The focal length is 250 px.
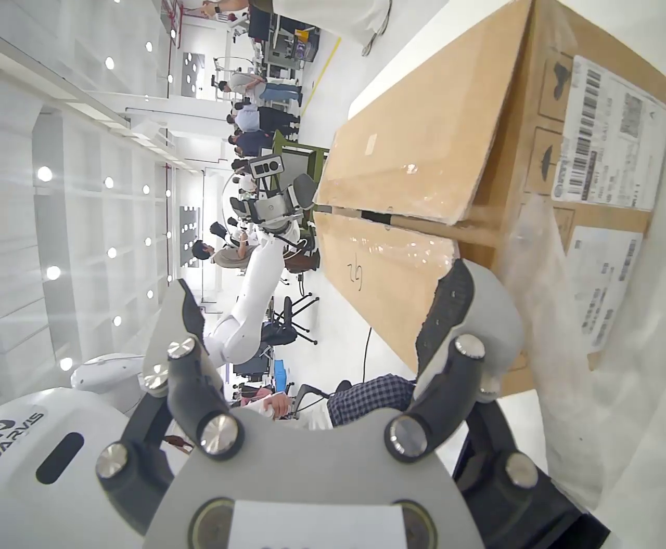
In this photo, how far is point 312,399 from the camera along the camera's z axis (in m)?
1.22

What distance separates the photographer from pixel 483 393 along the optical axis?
0.07 metres

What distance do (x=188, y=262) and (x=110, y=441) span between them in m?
6.75

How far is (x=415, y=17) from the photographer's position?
1460 mm

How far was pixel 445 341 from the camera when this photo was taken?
3.06 inches

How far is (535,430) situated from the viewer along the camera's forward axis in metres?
0.24

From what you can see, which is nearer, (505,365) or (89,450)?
(505,365)

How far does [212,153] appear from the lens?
5.96 meters

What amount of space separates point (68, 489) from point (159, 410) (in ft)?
1.14

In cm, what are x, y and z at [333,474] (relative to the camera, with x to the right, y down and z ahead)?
(0.3, 4.6, 5.2)

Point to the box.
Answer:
[417, 171]

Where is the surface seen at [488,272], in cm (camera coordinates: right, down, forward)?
(6.2, 0.2, 8.8)

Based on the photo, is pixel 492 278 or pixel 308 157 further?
pixel 308 157

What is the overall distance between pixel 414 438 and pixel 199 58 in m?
7.54

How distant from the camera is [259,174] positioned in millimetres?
481

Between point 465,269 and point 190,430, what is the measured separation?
9.8 cm

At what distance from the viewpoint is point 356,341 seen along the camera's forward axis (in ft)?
7.16

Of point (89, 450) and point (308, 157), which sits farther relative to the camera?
point (308, 157)
